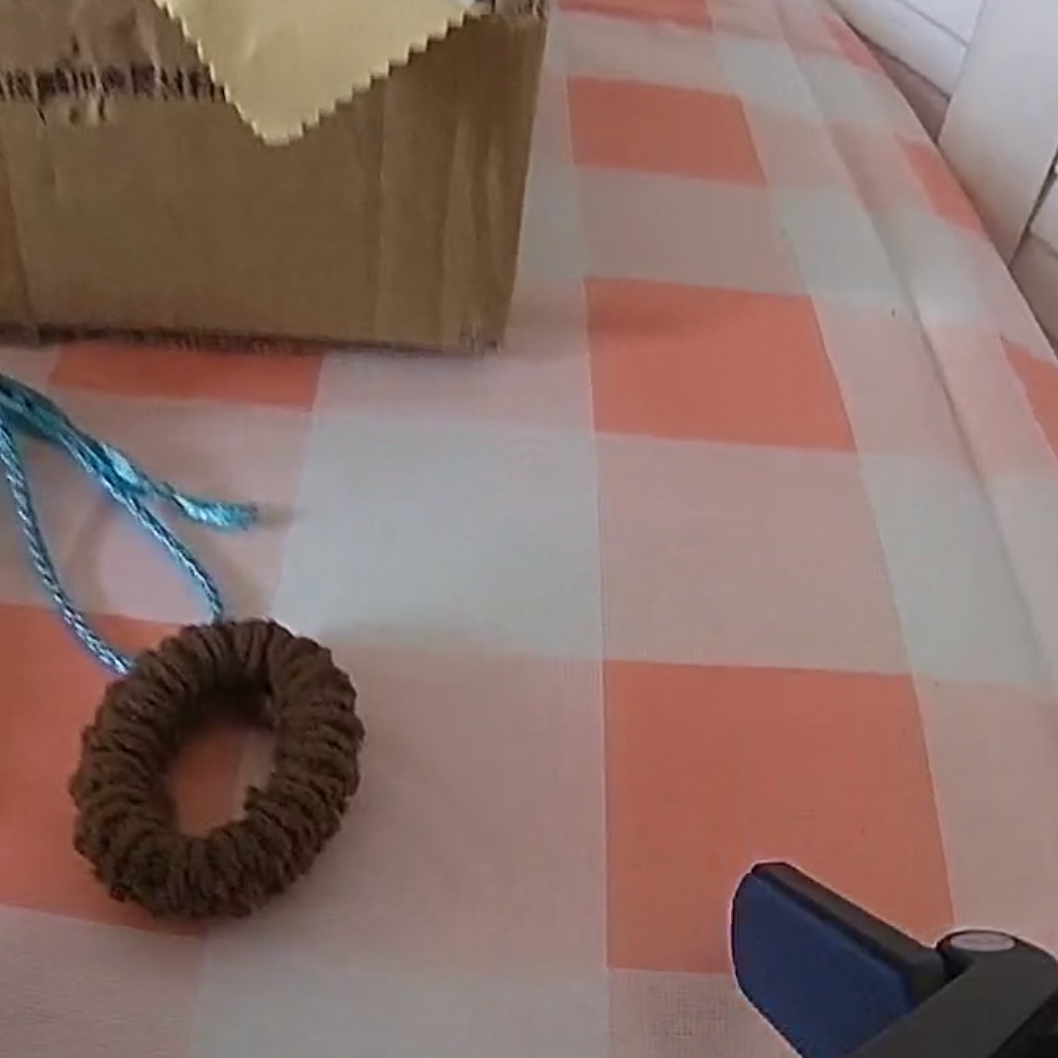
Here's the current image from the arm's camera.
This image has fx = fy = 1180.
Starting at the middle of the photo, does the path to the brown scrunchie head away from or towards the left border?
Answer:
towards
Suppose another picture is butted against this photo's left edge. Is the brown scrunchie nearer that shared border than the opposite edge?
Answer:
yes
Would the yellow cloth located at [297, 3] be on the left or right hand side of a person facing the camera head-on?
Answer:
right
